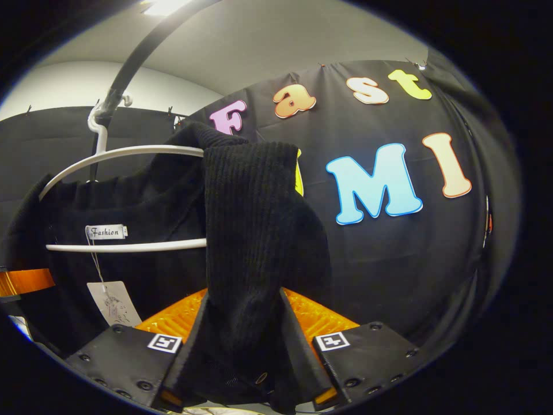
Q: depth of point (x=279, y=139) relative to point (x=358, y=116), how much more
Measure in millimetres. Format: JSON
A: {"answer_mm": 192}
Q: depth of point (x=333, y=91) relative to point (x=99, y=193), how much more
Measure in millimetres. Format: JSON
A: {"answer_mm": 640}
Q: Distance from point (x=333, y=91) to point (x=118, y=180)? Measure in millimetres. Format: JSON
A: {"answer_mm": 1023}
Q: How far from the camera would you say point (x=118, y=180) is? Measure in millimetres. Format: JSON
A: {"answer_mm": 127}
